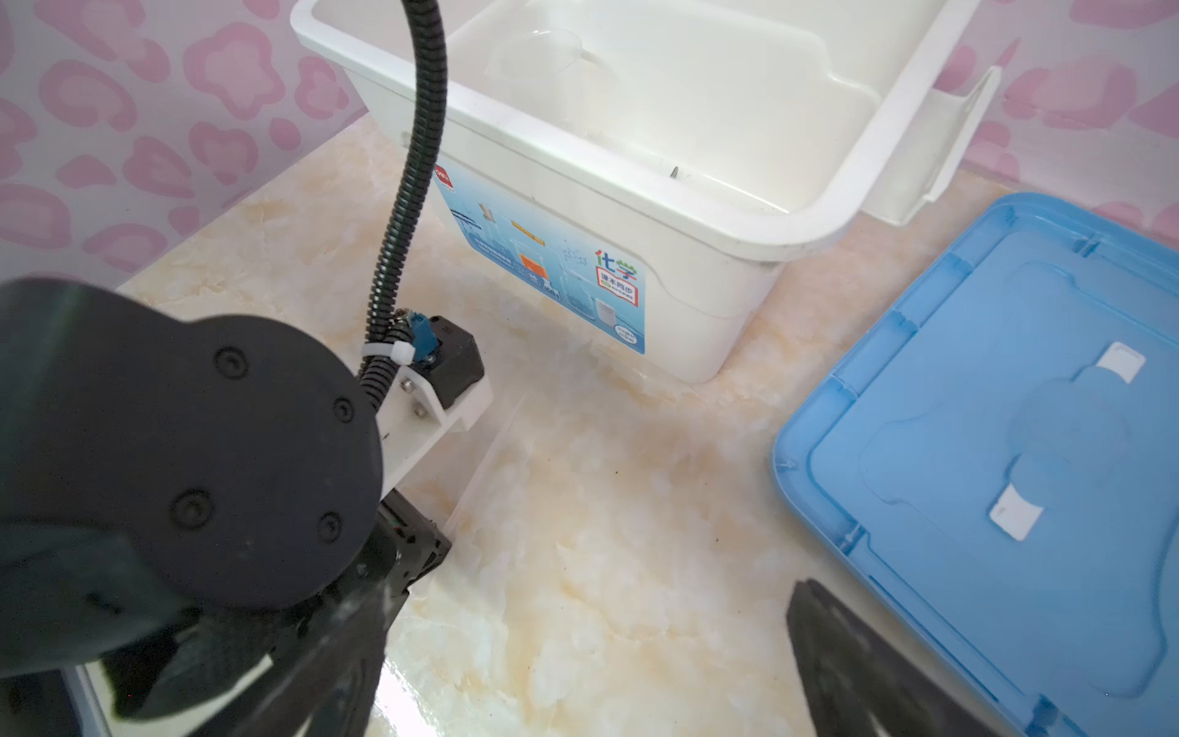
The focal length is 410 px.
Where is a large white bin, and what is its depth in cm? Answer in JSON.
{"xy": [689, 149], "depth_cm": 38.2}
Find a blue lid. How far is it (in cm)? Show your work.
Pixel: (976, 459)
Edges: (976, 222), (976, 686)
Size in pixels = 686 − 222 = 464 px
Physical size ≈ 31.2 cm
Depth = focal length × physical size / size in pixels = 410 × 31.2 / 464 = 27.6 cm
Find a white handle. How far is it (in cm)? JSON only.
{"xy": [906, 193], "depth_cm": 18.2}
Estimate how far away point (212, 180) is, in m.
0.48
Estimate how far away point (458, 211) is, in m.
0.33
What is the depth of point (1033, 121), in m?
0.35
